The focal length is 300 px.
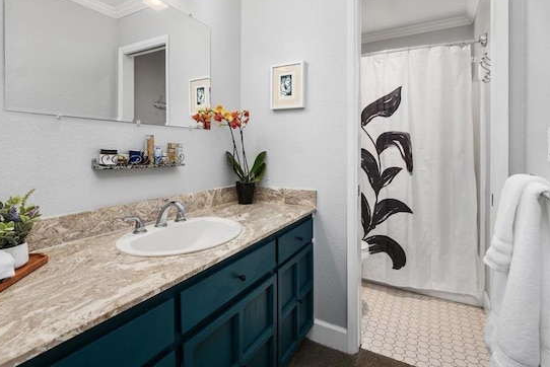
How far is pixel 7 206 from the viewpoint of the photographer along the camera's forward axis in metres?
0.89

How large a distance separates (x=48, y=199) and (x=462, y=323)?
2.50m

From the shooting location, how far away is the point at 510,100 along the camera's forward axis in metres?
1.33

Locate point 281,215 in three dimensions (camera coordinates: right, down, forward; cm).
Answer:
(4, 17, 158)

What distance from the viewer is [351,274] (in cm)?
173

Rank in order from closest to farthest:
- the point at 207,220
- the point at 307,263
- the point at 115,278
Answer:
the point at 115,278, the point at 207,220, the point at 307,263

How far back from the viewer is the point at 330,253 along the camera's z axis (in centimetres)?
179

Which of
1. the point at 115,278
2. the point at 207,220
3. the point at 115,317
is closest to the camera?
the point at 115,317

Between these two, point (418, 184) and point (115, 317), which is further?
point (418, 184)

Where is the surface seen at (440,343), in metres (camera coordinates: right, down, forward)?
(1.03, 0.99, 1.81)

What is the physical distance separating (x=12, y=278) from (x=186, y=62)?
1.31m

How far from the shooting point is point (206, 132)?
5.93ft

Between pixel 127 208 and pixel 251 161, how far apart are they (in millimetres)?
907

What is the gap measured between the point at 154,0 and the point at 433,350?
2460 millimetres

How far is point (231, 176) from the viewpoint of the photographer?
2.02 metres

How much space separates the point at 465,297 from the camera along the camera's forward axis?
7.59 feet

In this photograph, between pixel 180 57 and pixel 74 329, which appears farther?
pixel 180 57

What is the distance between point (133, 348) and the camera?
2.33 feet

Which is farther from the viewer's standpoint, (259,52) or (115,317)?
(259,52)

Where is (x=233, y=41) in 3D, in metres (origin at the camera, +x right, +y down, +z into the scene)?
(-0.27, -0.96, 2.00)

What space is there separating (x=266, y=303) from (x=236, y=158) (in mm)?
1041

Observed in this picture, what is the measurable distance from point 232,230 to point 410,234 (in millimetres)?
1769

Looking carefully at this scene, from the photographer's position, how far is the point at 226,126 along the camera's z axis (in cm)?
197
